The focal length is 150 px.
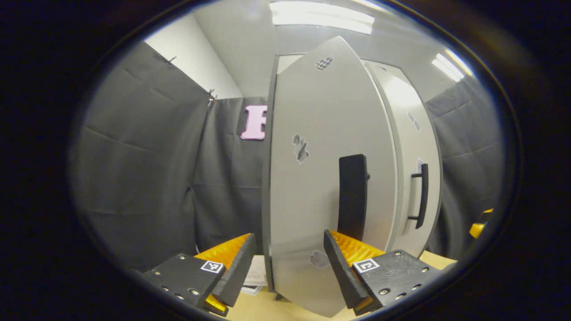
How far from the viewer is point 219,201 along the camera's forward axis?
86.0cm

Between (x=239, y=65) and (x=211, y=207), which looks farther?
(x=239, y=65)

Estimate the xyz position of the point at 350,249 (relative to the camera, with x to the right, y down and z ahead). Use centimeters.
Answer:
(5.7, 8.6, 9.4)

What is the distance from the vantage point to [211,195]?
0.86 metres

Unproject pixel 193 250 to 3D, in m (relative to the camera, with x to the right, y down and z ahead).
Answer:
(-0.665, 0.720, 0.678)

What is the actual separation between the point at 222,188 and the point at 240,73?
88.80 inches

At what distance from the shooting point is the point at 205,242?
0.78 meters

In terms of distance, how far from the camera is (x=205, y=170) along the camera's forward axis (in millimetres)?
897

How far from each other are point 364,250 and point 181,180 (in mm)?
1020

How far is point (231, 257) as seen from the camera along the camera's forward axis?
3.39 inches

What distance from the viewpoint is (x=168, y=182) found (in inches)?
25.95

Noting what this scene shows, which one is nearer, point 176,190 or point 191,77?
point 176,190

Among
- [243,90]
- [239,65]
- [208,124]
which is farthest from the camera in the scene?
[243,90]

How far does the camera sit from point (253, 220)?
851mm

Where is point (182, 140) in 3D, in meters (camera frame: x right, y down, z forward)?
(-0.717, -0.177, 0.789)

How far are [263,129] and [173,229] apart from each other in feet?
3.36

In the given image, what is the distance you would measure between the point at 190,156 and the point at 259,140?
1.734 feet

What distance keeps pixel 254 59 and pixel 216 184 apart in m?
2.11

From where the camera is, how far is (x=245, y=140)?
3.180 ft

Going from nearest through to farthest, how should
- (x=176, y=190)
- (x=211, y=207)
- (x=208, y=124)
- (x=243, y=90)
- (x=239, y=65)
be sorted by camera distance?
(x=176, y=190), (x=211, y=207), (x=208, y=124), (x=239, y=65), (x=243, y=90)

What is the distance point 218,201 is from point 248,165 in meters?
0.35

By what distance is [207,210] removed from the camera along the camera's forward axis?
83.8 centimetres

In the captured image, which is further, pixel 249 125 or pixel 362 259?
pixel 249 125
